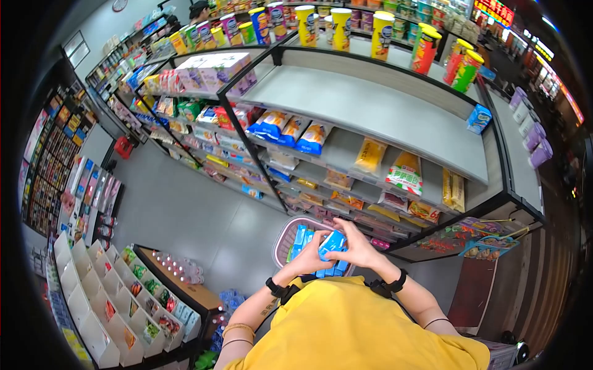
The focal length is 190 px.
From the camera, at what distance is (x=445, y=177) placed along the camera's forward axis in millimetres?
597

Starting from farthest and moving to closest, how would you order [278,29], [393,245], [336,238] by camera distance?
[393,245]
[278,29]
[336,238]

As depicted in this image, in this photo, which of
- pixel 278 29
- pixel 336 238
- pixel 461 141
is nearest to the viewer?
pixel 336 238

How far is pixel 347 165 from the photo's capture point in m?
0.67

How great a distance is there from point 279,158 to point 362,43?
2.175 ft

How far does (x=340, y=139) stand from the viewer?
71.0 centimetres

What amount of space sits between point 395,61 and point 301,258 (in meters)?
0.79

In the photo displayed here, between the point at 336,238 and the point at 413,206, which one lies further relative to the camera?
the point at 413,206

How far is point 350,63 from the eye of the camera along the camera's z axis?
62.6 cm

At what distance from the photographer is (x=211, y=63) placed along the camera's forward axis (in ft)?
1.79

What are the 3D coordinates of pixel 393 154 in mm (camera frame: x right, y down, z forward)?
(320, -100, 660)

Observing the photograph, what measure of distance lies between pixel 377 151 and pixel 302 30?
54.6 centimetres

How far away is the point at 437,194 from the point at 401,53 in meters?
0.63

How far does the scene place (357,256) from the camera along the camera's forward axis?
431mm

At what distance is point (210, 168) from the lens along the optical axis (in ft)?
5.29

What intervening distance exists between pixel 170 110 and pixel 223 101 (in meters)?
0.68

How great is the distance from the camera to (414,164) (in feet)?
2.06

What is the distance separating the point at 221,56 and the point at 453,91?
0.92 metres

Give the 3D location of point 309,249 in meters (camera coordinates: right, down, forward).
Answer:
(0.005, 0.186, 0.495)

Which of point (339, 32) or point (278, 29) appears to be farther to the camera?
point (278, 29)

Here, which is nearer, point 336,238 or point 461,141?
point 336,238

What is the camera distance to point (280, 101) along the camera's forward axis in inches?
23.52

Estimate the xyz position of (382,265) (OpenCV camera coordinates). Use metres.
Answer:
(0.185, 0.209, 0.411)
